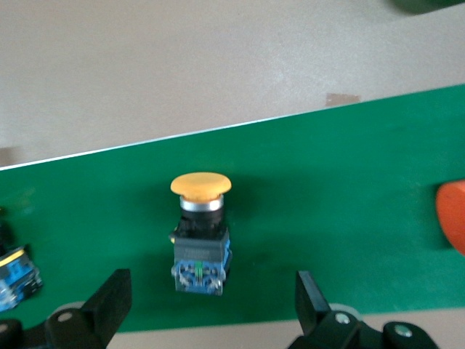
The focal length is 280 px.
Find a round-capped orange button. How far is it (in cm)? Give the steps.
Location: (200, 233)
Opposite edges: (200, 172), (200, 293)
Size in the image = 293 - 172 = 121 px
Physical size ~ 7.7 cm
Depth = focal length * physical size / size in the image = 280 * 7.7 / 121 = 17.8 cm
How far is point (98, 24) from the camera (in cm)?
26.2
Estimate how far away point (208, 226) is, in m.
0.174
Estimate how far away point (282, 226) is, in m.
0.195
